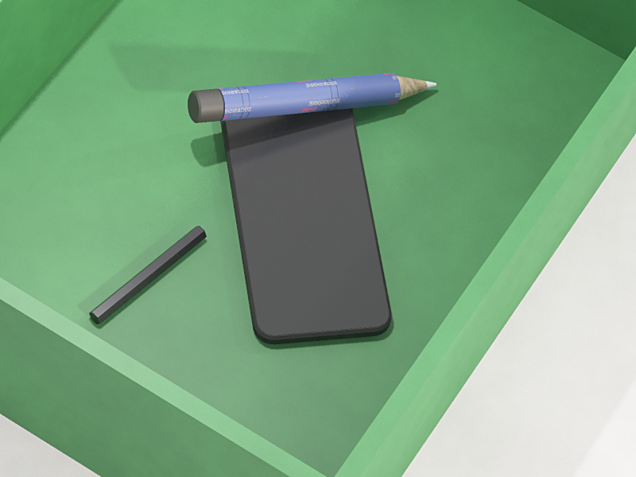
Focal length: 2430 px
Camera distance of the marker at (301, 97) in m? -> 1.33
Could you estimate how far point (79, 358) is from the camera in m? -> 1.15
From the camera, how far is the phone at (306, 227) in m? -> 1.31
